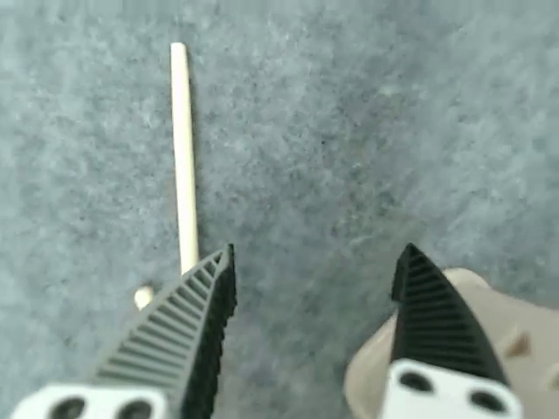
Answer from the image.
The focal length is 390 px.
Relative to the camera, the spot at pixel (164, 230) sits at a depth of 0.127 metres.
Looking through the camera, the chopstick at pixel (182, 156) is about 0.125 metres away.
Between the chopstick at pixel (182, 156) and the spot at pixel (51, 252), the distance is 0.049 metres.
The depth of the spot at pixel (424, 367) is 0.078 metres.
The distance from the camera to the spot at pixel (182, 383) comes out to 0.077 metres.
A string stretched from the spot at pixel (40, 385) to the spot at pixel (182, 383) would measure 0.075 metres.
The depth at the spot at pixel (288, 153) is 0.134 metres.
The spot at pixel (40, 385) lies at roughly 0.123 metres from the camera.
